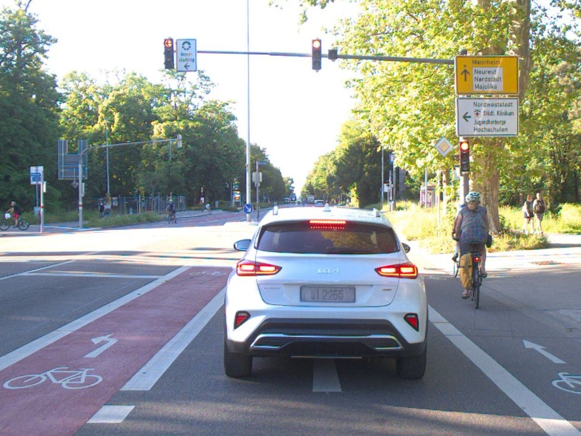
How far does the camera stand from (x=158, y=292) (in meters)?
14.3

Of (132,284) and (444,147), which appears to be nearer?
(132,284)

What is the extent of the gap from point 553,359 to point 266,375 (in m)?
3.08

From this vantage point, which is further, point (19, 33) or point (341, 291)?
point (19, 33)

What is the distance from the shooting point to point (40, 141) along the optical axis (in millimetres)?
66859

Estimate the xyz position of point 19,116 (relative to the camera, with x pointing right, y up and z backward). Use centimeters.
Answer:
(-2182, 781, -6739)

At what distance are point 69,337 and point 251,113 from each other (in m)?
40.3

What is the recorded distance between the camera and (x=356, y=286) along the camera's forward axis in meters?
6.72

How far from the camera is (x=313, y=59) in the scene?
22.8 m

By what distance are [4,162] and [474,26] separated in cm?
4731

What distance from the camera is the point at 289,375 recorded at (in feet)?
23.4

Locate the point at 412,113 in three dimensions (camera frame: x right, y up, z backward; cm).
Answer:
(378, 308, -2499)

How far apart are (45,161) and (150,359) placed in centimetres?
6112

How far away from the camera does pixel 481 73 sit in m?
22.6

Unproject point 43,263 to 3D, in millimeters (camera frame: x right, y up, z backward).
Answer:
(-6132, -1078, -20777)

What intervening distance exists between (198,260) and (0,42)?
47199mm

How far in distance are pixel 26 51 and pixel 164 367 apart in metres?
66.1

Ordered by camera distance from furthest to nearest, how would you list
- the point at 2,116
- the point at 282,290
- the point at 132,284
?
the point at 2,116 > the point at 132,284 > the point at 282,290

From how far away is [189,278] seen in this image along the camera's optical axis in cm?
1678

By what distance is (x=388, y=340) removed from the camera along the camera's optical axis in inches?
264

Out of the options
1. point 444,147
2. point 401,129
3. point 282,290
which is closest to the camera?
point 282,290

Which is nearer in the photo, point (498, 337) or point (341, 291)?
point (341, 291)

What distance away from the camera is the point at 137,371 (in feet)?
25.2
